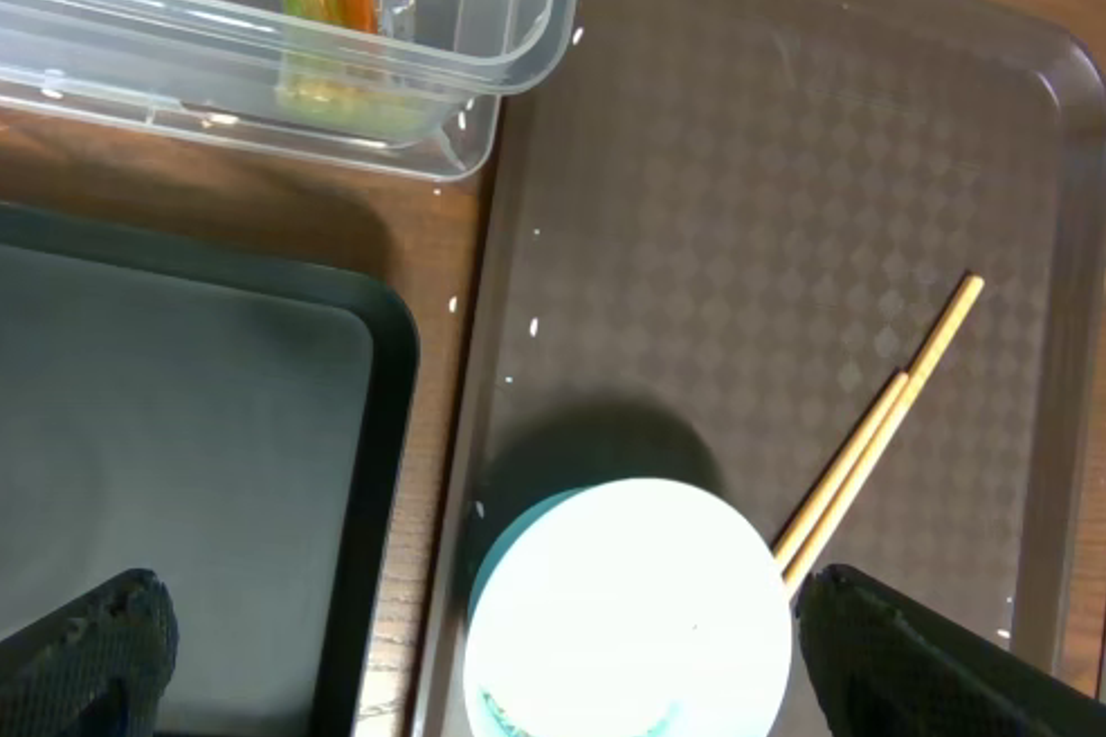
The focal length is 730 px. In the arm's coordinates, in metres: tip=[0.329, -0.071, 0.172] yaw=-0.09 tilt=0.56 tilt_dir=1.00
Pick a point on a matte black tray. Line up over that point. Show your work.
Matte black tray: at (79, 401)
Spot straight below the gripper: (345, 456)
Error right in the picture ≈ -0.088 m
Error up in the picture ≈ 0.020 m
Picture right, in the arm's axes = (cos(yaw), sin(yaw)) = (cos(-0.09), sin(-0.09)) = (0.996, -0.090)
Picture up, in the arm's axes = (-sin(yaw), cos(yaw)) = (0.090, 0.996)
Move = error right * picture right + error up * picture up = -0.088 * (0.996, -0.090) + 0.020 * (0.090, 0.996) = (-0.086, 0.028) m
Goal = tip + move = (0.329, -0.071) + (-0.086, 0.028) = (0.243, -0.043) m
Length of the move = sqrt((-0.086)^2 + 0.028^2) = 0.090 m
Lined up before moving (within 0.02 m)? 0.090 >= 0.02, so no
